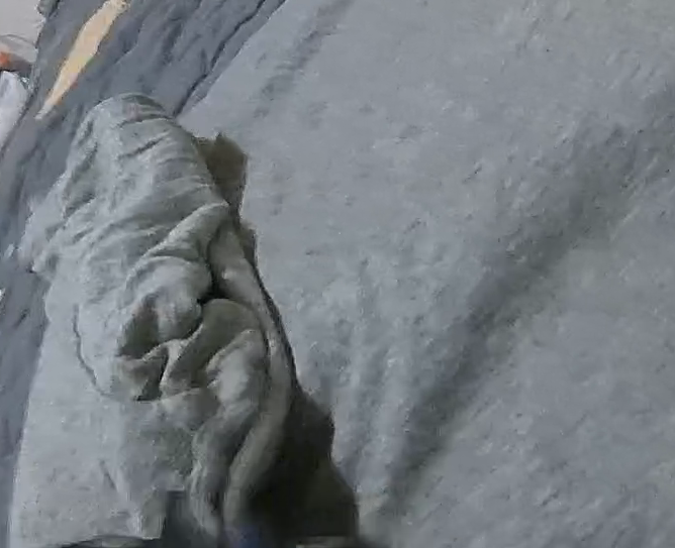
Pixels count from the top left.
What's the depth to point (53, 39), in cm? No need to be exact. 123
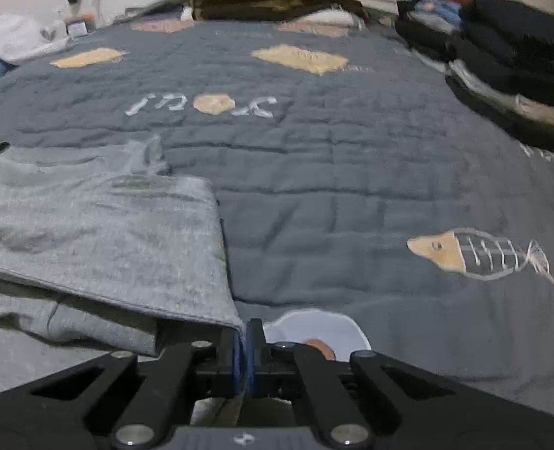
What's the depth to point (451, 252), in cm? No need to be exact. 26
